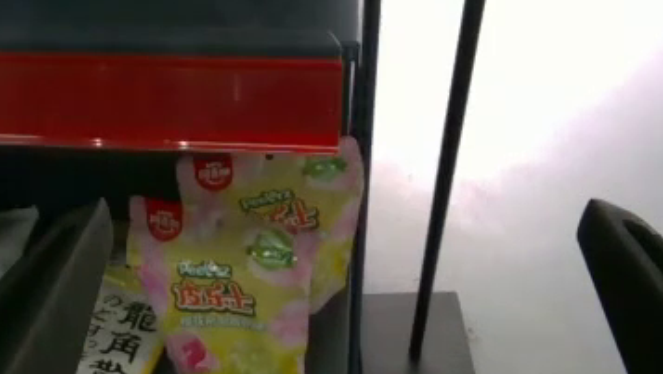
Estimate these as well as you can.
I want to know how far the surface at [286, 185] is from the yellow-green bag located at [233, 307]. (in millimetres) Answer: Approx. 126 mm.
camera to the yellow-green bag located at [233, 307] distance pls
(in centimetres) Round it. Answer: Approx. 52 cm.
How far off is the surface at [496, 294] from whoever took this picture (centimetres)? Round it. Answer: Approx. 133 cm.
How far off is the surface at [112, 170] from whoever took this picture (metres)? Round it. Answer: Approx. 0.71 m.
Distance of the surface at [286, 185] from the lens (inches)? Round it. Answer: Approx. 23 in.
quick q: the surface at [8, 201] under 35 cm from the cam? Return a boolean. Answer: False
